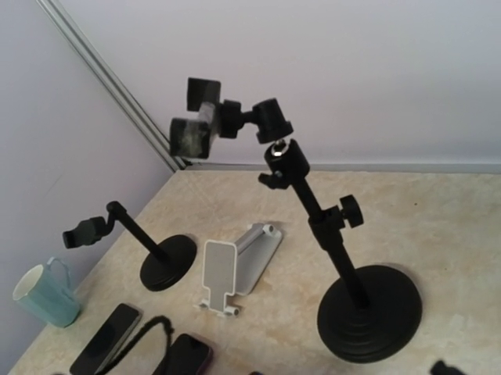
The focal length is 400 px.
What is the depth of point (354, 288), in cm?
37.1
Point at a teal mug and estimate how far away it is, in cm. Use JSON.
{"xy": [46, 295], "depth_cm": 65.3}
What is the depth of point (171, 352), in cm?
50.1
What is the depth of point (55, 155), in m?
0.806
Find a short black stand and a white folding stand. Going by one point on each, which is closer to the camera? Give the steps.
Short black stand: pixel (149, 246), depth ≈ 64.3 cm
White folding stand: pixel (228, 273), depth ≈ 51.0 cm
Comparison: 51.0 < 64.3
Closer: white folding stand
